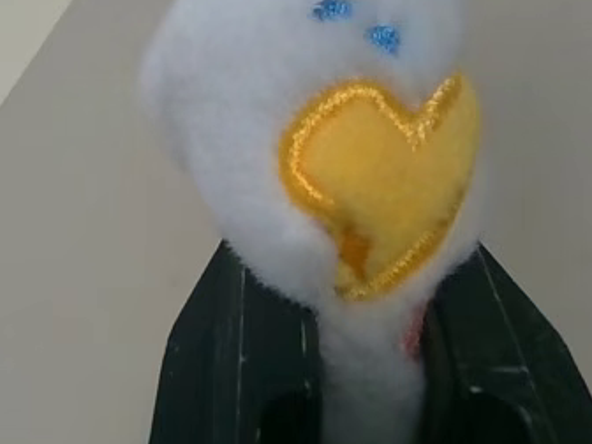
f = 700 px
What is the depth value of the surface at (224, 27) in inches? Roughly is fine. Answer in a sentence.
The depth of the surface at (224, 27) is 3 inches.

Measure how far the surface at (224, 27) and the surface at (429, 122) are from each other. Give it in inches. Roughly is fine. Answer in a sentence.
The Euclidean distance from the surface at (224, 27) to the surface at (429, 122) measures 1 inch.

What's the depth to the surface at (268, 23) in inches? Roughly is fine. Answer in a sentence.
The estimated depth of the surface at (268, 23) from the camera is 3 inches.

